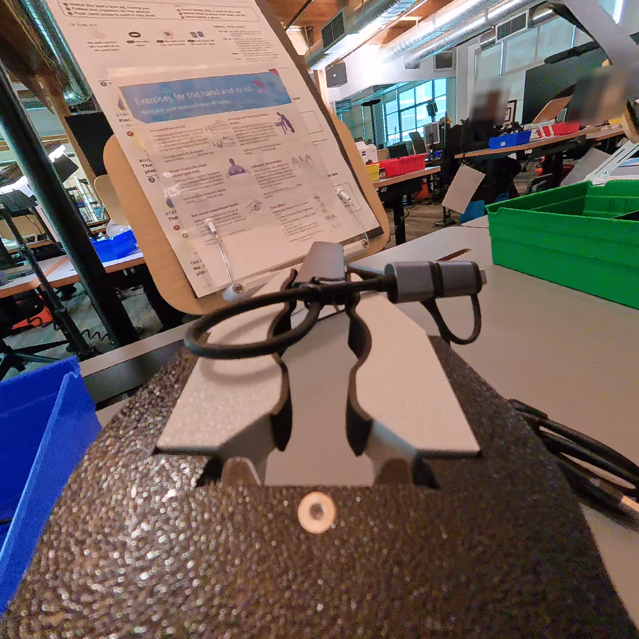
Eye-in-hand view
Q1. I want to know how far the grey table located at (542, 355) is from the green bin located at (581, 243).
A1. 176 millimeters

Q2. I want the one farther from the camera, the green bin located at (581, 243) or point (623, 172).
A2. point (623, 172)

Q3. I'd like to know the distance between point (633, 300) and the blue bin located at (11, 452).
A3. 640 millimeters

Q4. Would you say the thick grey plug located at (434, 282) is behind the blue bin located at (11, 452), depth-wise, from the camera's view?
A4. no

